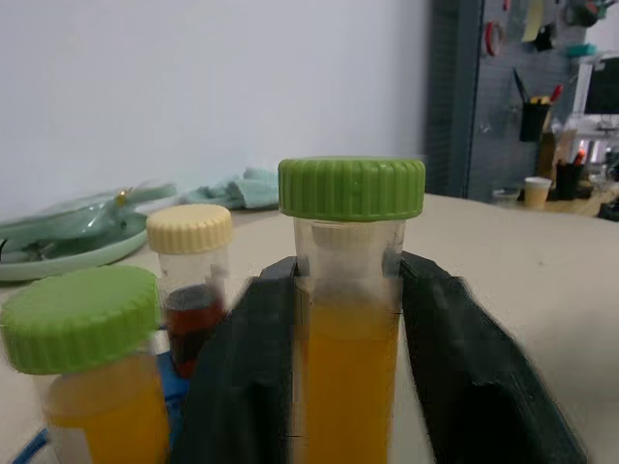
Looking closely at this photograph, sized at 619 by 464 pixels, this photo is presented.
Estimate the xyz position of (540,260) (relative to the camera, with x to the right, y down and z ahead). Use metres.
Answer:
(0.239, 0.031, 0.393)

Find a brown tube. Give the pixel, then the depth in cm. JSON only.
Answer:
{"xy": [191, 280], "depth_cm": 15.2}

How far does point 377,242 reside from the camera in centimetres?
8.3

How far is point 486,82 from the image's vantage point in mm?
986

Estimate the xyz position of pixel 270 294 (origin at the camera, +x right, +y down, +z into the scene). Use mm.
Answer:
(-8, 13, 80)

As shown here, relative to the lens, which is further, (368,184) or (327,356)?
(327,356)

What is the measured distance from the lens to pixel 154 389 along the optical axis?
10.0 cm

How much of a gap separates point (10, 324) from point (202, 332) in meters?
0.086

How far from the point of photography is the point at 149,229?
0.484 feet

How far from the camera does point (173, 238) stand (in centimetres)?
14.2

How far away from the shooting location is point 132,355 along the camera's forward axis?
0.292 ft

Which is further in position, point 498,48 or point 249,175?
point 498,48

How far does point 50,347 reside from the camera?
79mm

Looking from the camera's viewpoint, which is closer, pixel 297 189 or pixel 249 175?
pixel 297 189

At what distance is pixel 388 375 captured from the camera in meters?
0.098

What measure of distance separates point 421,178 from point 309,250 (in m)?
0.030

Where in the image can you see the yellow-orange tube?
(349, 325)

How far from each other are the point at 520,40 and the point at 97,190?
1147 mm

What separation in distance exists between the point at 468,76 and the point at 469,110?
8.2 cm
